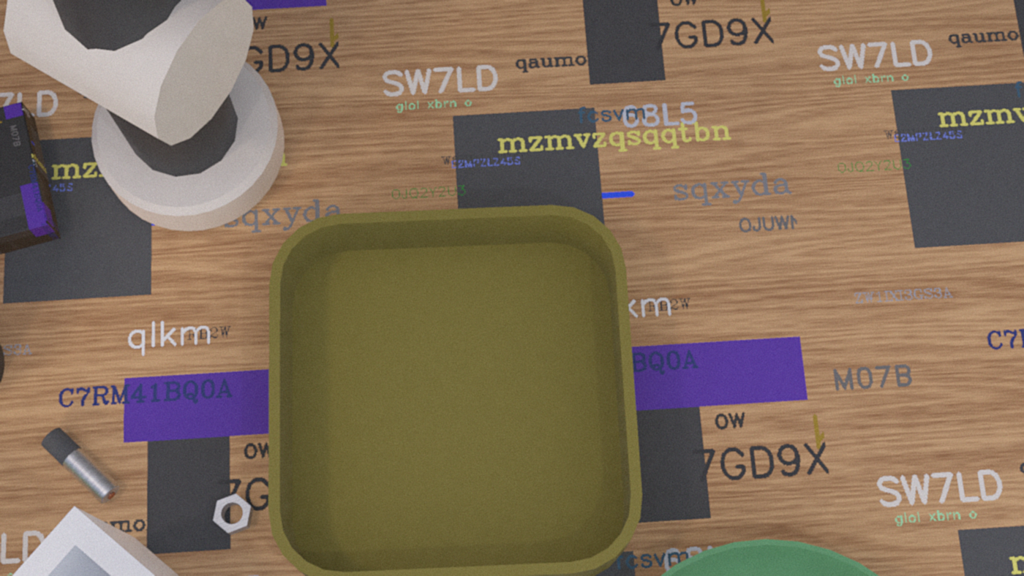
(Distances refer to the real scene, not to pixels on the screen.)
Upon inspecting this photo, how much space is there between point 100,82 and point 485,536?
325mm

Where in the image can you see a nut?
(223,508)

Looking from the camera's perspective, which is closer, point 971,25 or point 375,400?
point 375,400

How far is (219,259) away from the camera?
0.88 meters

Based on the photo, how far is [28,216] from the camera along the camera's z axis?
0.86 m

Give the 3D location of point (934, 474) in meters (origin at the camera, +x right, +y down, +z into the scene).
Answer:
(0.243, 0.108, 0.843)

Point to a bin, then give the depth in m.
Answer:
[452, 395], 0.853 m

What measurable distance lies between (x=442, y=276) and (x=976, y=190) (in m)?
0.33

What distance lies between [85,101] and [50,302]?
13.0 centimetres

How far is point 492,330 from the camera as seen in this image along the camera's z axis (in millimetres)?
864

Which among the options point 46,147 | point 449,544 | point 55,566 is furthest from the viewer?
point 46,147

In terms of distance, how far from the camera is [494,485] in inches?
32.97

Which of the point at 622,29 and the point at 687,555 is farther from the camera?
the point at 622,29

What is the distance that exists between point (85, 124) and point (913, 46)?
519 mm

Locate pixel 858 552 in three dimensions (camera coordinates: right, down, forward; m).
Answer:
(0.196, 0.150, 0.830)

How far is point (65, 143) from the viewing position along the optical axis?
2.956 feet

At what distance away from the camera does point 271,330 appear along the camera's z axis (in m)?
0.81

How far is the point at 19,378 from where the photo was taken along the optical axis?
858 millimetres

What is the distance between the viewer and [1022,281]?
877mm
